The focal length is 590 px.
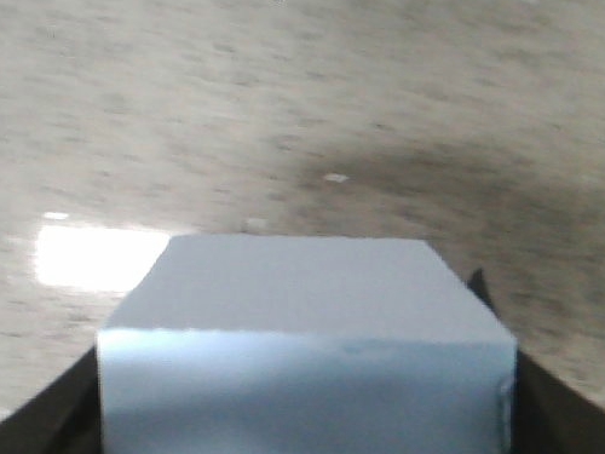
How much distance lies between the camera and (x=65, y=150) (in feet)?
0.636

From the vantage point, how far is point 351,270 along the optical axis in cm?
11.0

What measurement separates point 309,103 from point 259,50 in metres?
0.024

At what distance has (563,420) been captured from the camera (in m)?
0.078

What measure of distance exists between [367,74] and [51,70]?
0.339ft

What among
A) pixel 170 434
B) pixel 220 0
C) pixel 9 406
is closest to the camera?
pixel 170 434

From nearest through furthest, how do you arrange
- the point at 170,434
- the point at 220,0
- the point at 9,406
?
the point at 170,434 < the point at 220,0 < the point at 9,406

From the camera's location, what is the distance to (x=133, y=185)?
0.195 meters

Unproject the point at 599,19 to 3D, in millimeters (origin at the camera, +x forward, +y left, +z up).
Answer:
(188, -93, 65)

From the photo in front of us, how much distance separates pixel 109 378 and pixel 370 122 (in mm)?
132

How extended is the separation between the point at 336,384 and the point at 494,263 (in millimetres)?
128

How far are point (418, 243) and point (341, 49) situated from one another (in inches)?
3.54

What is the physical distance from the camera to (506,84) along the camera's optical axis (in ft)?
0.629

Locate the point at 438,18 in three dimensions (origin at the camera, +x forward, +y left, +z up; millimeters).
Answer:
(189, -43, 66)

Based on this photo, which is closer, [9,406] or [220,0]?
[220,0]

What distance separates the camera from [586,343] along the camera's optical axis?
20.2 cm

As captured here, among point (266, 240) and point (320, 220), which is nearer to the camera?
point (266, 240)

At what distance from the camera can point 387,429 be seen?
0.087m

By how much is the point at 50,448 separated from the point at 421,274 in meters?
0.066

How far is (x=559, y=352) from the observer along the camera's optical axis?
0.665 ft

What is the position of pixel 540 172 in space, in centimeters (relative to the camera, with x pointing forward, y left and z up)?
(19.5, -7.7, 1.8)

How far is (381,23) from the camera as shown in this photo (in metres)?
0.190

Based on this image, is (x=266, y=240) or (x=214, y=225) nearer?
(x=266, y=240)
